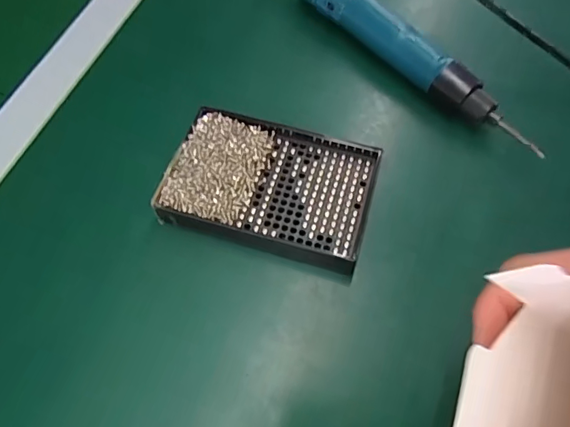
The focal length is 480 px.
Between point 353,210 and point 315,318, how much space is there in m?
0.078

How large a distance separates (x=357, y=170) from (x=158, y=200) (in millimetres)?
138

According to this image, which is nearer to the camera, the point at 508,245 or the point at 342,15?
the point at 508,245

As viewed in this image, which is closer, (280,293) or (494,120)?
(280,293)

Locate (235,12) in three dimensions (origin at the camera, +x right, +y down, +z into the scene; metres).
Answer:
(-0.046, -0.190, 0.450)

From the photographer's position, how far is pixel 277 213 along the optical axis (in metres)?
0.323

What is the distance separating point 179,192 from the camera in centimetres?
31.8

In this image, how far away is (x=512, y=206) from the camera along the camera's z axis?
352mm

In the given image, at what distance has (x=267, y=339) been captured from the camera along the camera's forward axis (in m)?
0.298

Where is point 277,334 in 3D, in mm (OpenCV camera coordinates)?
(-4, 76, 298)

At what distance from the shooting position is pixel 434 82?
363 mm

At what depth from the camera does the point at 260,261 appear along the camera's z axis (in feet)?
1.057

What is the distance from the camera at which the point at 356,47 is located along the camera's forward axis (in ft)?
1.331

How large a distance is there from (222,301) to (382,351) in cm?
10.8

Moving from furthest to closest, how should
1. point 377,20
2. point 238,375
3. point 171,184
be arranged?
point 377,20 → point 171,184 → point 238,375

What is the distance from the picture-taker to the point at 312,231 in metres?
0.317

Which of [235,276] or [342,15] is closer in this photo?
[235,276]

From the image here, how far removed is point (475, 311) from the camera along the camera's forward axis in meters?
0.219

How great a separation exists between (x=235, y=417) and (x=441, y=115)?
0.862 feet

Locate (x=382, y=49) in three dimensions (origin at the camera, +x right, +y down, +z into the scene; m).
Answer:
(0.079, -0.132, 0.386)

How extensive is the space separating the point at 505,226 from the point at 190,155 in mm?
231

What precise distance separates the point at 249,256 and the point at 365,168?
0.103m

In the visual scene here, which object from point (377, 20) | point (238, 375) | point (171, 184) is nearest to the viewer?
point (238, 375)
